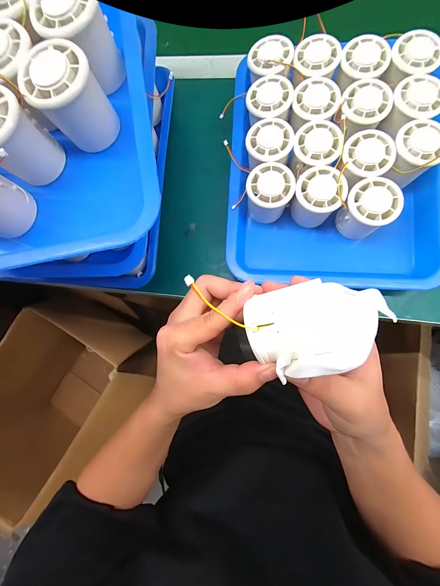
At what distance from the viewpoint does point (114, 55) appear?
0.739 feet

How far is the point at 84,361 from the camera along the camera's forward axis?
1.082 metres

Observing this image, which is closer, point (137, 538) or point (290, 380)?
point (290, 380)

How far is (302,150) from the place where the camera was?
28.2cm

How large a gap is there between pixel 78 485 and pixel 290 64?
579 mm

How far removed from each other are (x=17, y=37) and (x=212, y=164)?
0.225 metres

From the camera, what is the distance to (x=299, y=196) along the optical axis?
0.910ft

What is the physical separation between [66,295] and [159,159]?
606mm

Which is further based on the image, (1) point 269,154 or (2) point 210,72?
(2) point 210,72

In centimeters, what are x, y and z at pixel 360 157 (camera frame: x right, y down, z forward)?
(16.3, -15.7, 27.3)

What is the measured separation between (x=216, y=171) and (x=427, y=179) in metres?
0.271

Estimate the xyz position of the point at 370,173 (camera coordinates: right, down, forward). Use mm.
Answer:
(173, -138, 271)

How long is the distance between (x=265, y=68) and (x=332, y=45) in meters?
0.084

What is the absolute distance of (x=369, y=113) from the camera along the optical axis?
0.279 meters

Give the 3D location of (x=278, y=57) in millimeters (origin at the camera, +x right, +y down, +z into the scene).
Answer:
(73, -294, 294)

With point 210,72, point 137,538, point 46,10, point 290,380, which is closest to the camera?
point 290,380

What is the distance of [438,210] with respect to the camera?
0.919ft

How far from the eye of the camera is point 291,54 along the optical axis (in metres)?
0.295

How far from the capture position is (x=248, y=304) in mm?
174

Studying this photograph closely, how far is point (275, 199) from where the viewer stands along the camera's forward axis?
28.2 centimetres

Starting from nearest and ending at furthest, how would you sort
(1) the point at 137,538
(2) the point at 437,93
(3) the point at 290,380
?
(3) the point at 290,380, (1) the point at 137,538, (2) the point at 437,93

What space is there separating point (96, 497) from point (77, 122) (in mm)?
391

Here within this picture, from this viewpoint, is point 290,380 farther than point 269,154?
No
